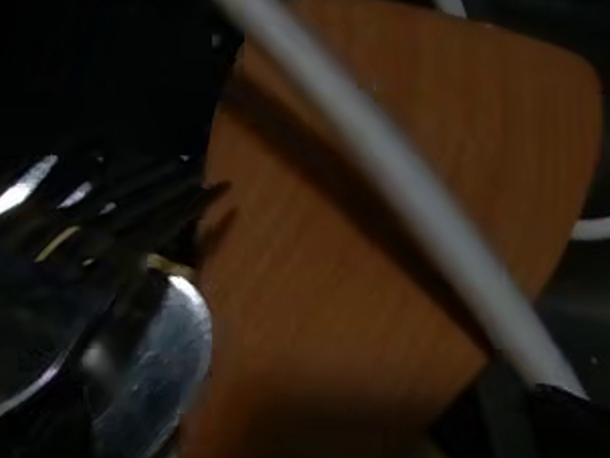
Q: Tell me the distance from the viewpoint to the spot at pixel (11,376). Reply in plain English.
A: The camera is 3.9 inches from the spot at pixel (11,376).
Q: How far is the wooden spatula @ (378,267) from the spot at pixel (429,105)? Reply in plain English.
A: The distance is about 1.4 inches.
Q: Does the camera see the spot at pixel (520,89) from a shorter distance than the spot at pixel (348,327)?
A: no
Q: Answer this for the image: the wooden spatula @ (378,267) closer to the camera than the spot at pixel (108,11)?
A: yes
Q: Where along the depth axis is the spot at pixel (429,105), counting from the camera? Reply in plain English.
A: 5.7 inches.
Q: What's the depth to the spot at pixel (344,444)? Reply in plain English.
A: Somewhere near 4.5 inches.
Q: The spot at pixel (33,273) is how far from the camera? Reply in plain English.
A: 4.2 inches.
